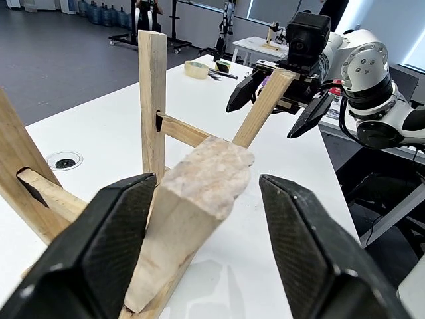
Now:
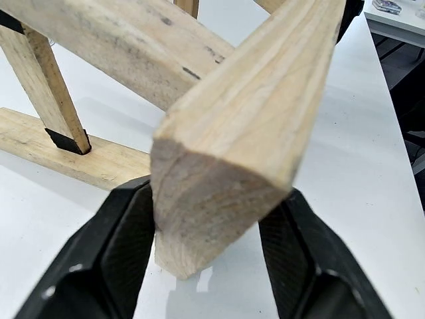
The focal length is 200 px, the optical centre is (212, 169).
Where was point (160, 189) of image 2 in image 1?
moved
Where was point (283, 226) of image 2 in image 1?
on the gripper
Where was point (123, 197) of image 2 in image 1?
on the gripper
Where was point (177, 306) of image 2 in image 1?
out of view
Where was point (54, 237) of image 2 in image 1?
out of view
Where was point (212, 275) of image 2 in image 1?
out of view
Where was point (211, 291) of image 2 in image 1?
out of view
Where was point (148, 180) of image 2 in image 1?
on the gripper
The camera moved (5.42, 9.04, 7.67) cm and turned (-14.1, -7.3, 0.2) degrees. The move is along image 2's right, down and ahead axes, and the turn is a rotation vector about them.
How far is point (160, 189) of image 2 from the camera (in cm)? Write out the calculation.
In image 1: it moved, so can't triangulate
Estimated depth: about 6.2 cm
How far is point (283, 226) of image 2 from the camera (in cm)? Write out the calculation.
In image 1: it moves with the camera, so can't triangulate
Estimated depth: about 6.5 cm
